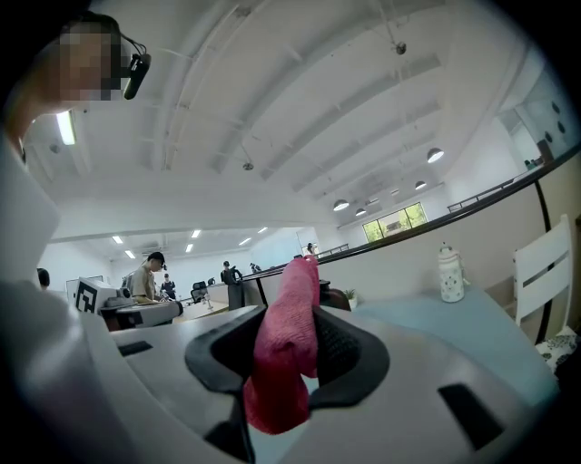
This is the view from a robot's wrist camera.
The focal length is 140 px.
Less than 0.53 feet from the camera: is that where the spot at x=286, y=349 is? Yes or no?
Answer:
Yes.
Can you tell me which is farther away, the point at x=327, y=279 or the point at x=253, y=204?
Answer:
The point at x=253, y=204.
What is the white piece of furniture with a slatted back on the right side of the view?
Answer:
A white chair
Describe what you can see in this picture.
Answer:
Your black gripper holds a soft pinkish-red item above a table in a large white room, with a white chair and a pale patterned bottle on the right and several people in the background.
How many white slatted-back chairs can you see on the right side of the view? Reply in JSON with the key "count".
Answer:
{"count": 1}
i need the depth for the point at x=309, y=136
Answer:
9.1 feet.
